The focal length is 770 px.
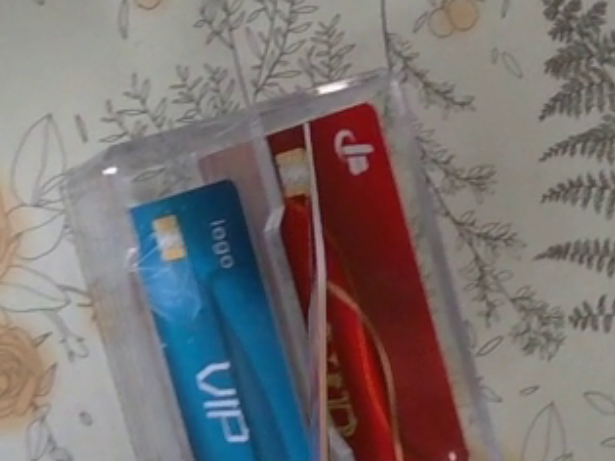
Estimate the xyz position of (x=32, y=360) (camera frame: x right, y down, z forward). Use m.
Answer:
(-0.077, 0.036, 0.214)

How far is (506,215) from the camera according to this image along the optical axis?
23.4cm

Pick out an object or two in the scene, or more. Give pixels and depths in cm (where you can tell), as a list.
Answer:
- red card [379, 311]: 17.7 cm
- blue card [204, 333]: 19.1 cm
- clear box [96, 204]

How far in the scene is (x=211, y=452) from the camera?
197mm

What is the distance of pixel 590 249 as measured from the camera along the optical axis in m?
0.24

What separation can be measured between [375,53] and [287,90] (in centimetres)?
2.9

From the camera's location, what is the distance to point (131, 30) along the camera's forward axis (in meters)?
0.22

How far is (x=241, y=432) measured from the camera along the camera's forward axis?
19.1cm

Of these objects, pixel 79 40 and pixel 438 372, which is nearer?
pixel 438 372

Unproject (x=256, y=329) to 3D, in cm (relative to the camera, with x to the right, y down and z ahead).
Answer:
(-1.2, 2.3, 18.1)

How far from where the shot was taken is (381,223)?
172mm

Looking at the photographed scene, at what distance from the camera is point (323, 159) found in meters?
0.18

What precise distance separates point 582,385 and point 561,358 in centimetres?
1.1

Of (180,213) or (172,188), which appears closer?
(180,213)

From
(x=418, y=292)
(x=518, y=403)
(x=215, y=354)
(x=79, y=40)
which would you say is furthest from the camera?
(x=518, y=403)

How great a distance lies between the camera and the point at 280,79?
22.3cm

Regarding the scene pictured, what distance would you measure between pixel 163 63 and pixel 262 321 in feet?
0.28

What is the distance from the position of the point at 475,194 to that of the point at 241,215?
87 millimetres
